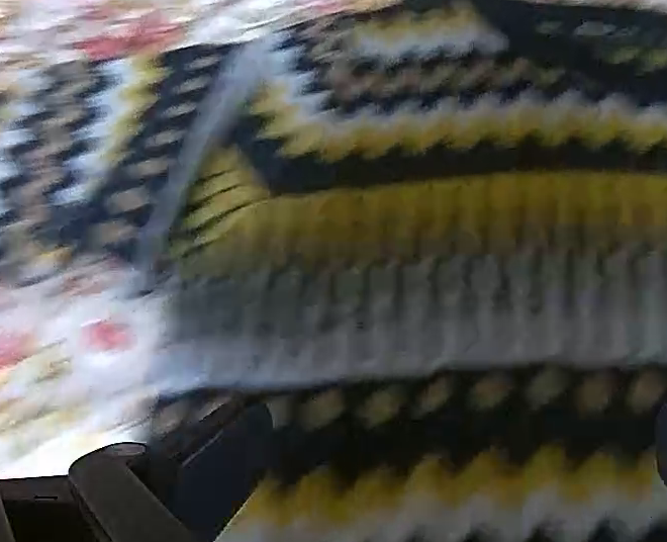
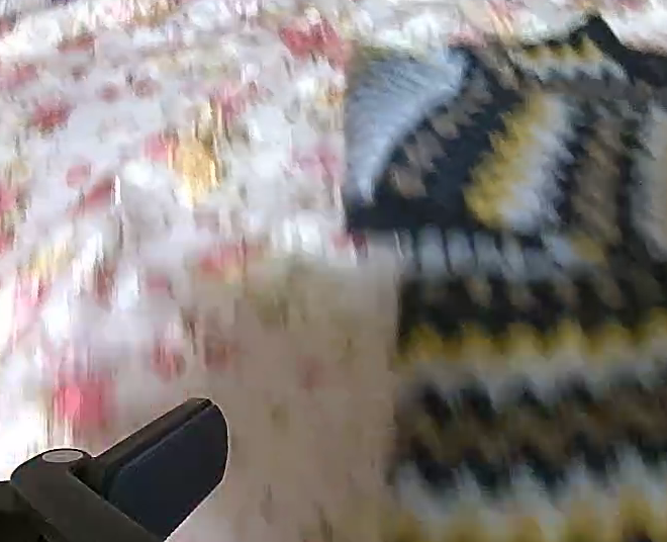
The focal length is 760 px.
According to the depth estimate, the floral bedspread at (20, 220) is 29 centimeters from the camera.
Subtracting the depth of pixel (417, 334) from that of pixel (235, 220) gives 5 centimeters.
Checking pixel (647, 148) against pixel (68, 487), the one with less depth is pixel (68, 487).
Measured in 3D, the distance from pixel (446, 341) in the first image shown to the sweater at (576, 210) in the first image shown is 7 centimeters.
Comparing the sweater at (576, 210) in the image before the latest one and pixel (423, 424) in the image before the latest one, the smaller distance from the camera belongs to pixel (423, 424) in the image before the latest one.
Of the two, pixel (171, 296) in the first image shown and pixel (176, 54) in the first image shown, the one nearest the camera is pixel (171, 296) in the first image shown.
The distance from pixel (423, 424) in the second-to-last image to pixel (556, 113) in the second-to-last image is 15 centimeters.
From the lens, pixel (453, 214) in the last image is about 26 centimeters away.
